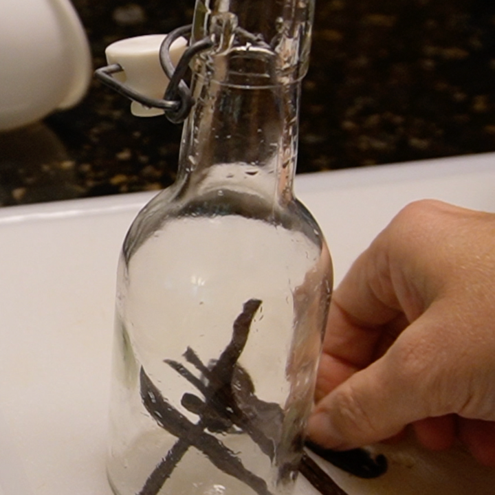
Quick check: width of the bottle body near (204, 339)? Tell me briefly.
That'd be about 6.4 cm.
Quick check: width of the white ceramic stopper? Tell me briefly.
That'd be about 2.3 cm.
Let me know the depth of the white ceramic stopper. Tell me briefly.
About 33.5 cm from the camera.
